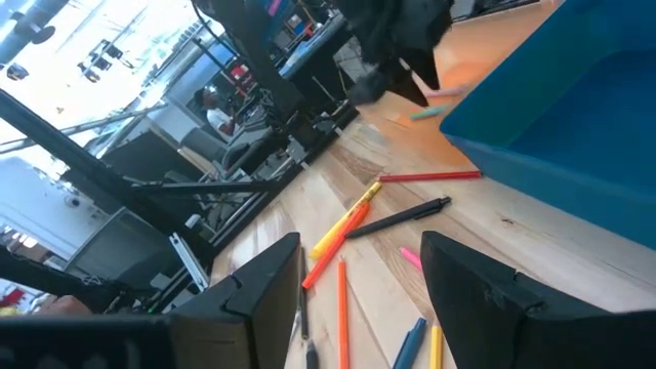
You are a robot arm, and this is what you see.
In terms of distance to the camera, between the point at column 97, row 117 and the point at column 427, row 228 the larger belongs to the point at column 97, row 117.
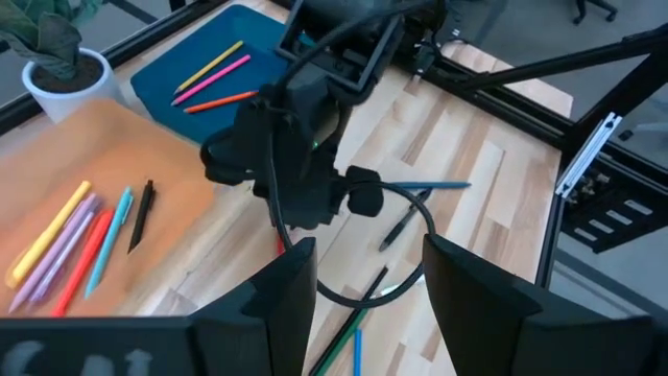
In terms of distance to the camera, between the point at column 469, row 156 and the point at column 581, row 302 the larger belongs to the point at column 581, row 302.
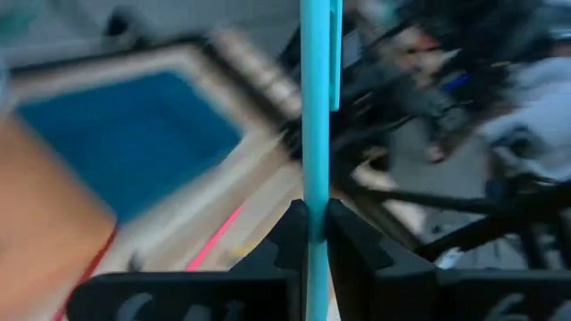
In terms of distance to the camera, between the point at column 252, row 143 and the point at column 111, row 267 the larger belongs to the point at column 252, row 143.
